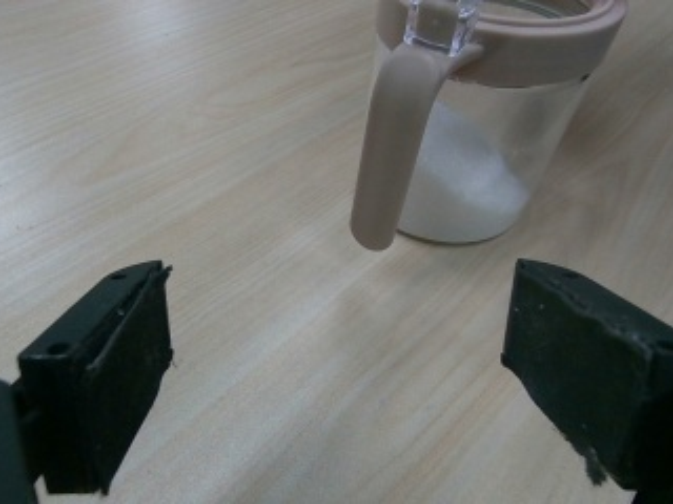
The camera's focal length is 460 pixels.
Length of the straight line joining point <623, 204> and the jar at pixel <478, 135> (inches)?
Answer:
4.5 inches
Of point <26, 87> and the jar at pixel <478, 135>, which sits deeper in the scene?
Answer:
Point <26, 87>
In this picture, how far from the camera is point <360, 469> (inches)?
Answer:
5.5 inches
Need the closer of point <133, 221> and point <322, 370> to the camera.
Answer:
Point <322, 370>
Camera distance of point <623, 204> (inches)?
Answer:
9.3 inches
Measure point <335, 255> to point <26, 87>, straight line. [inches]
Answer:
9.1 inches
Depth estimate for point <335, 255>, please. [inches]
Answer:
7.8 inches
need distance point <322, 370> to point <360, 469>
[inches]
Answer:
1.4 inches
